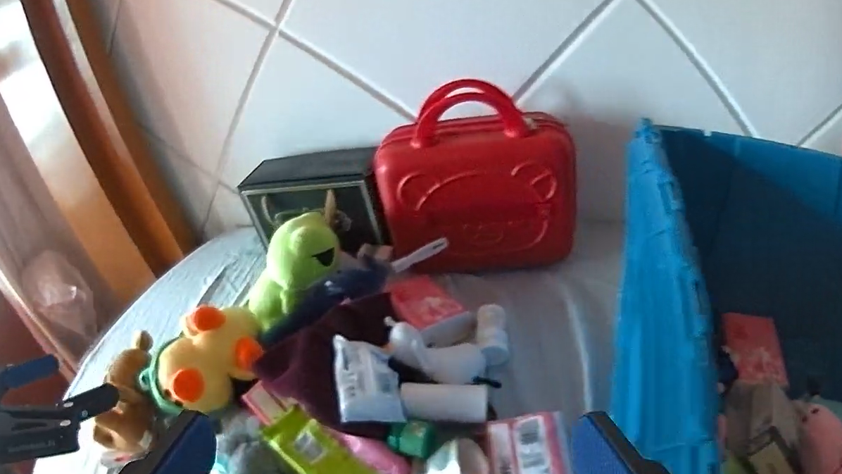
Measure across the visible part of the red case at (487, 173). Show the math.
Physical size: about 27.7 cm
Opposite edges: (375, 182), (576, 167)
Size in pixels = sqrt((576 - 375)^2 + (182 - 167)^2) = 202 px
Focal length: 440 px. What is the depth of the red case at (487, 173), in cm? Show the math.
Distance from the camera = focal length * physical size / size in pixels = 440 * 27.7 / 202 = 60.3 cm
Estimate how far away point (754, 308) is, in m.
0.472
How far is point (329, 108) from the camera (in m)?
0.721
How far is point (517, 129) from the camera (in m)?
0.537
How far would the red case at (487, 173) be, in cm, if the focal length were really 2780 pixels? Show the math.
Distance from the camera = focal length * physical size / size in pixels = 2780 * 27.7 / 202 = 381.2 cm
